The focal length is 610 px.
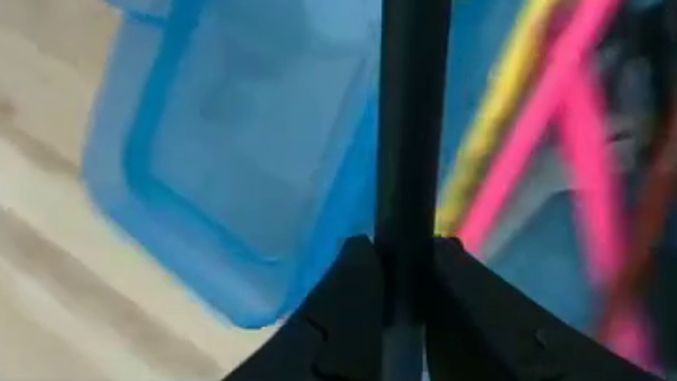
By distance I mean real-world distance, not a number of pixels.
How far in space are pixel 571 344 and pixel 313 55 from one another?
0.670ft

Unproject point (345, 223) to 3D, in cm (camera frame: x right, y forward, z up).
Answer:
(0.2, 22.7, -1.2)

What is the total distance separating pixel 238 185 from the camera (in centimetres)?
27.4

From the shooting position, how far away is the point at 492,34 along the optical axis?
218 millimetres

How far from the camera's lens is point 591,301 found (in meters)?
0.213

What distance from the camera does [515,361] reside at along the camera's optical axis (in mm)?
63

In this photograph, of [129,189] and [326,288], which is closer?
[326,288]

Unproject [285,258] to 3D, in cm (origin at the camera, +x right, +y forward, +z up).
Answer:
(-2.3, 26.2, -2.9)

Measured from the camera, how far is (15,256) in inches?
13.56

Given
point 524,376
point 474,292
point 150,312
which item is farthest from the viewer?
point 150,312

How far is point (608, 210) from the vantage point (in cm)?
19.8

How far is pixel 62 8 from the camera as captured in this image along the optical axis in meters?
0.313

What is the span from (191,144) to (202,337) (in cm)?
9.1

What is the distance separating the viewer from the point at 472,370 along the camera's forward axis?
0.071 metres

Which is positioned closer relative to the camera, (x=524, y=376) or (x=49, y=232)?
(x=524, y=376)

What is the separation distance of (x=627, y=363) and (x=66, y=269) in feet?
1.047

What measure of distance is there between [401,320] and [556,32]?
0.473 feet

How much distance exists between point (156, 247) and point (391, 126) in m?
0.212

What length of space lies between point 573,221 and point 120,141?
20.5 centimetres

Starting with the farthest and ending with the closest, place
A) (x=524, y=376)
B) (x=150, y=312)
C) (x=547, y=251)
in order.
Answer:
(x=150, y=312)
(x=547, y=251)
(x=524, y=376)

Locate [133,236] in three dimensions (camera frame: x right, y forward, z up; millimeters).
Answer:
(-95, 282, -21)

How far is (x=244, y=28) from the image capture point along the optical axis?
26.7 centimetres

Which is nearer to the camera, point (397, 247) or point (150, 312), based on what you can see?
point (397, 247)
